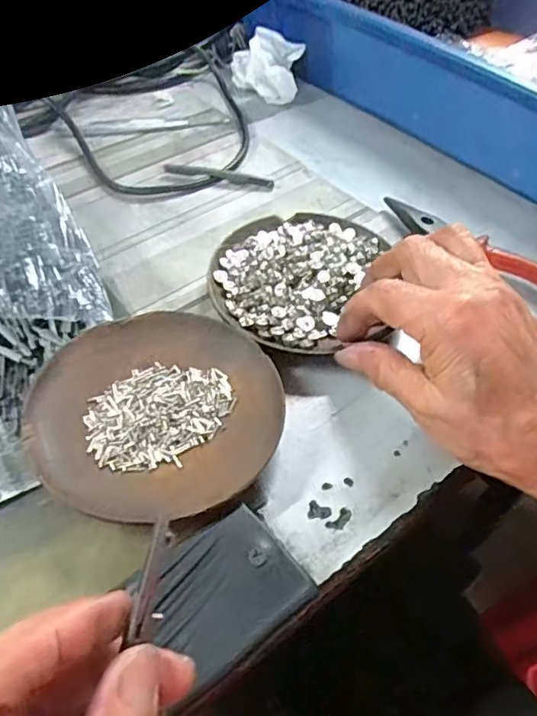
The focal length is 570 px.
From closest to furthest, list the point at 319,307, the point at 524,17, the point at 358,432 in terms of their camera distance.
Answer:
the point at 358,432, the point at 319,307, the point at 524,17

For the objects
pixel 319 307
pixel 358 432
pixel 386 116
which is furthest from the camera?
pixel 386 116

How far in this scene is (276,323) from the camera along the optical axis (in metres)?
0.300

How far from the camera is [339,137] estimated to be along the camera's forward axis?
0.459 m

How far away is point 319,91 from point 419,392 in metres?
0.362

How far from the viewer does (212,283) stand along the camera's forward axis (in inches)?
12.60

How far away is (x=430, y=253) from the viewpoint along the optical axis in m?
0.258

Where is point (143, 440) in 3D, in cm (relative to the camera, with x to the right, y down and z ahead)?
(-5.7, 3.7, 25.7)

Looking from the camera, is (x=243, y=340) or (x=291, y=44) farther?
(x=291, y=44)

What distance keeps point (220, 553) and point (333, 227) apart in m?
0.213

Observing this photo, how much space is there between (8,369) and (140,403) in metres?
0.073

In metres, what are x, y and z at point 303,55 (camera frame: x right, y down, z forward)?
(0.032, -0.269, 0.504)

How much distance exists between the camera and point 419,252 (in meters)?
0.259

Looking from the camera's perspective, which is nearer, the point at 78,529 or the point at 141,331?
the point at 78,529

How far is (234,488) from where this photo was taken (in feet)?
0.778

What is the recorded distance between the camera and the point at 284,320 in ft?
0.989

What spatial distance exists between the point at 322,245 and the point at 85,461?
181 millimetres

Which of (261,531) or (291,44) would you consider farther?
(291,44)

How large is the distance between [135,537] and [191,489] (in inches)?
1.17

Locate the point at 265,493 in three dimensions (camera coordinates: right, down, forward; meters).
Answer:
(-0.002, 0.060, 0.252)

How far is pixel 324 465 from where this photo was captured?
26.5 cm

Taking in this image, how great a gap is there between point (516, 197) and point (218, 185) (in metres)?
0.217

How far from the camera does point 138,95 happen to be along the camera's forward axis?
0.484m
